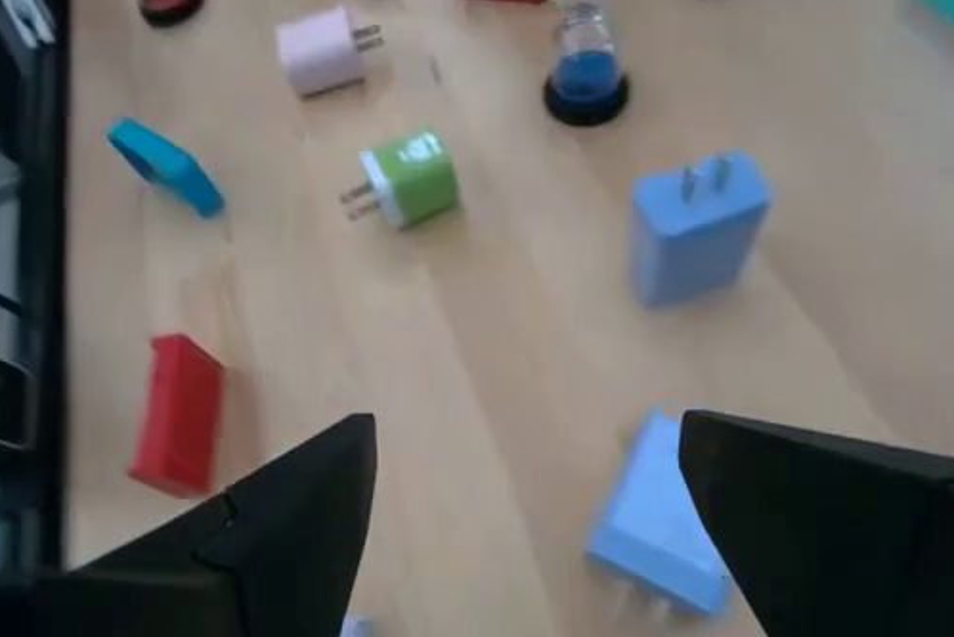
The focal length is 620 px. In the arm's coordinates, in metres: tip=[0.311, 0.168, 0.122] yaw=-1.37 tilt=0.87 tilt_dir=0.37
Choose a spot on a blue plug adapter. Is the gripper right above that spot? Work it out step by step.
Blue plug adapter: at (656, 521)
Going straight down, the gripper lands at: (581, 559)
Gap right in the image ≈ 0.027 m
Gap up in the image ≈ 0.007 m
Image right, in the arm's axes = (cos(yaw), sin(yaw)) = (cos(-1.37), sin(-1.37)) = (0.199, -0.980)
Image up, in the arm's axes = (-sin(yaw), cos(yaw)) = (0.980, 0.199)
Move = gap right × image right + gap up × image up = 0.027 × (0.199, -0.980) + 0.007 × (0.980, 0.199) = (0.012, -0.025) m
Target = tip + move = (0.311, 0.168) + (0.012, -0.025) = (0.323, 0.143) m
Distance to move = √(0.012² + (-0.025)²) = 0.028 m
Lined up (within 0.02 m)? 0.028 ≥ 0.02, so no
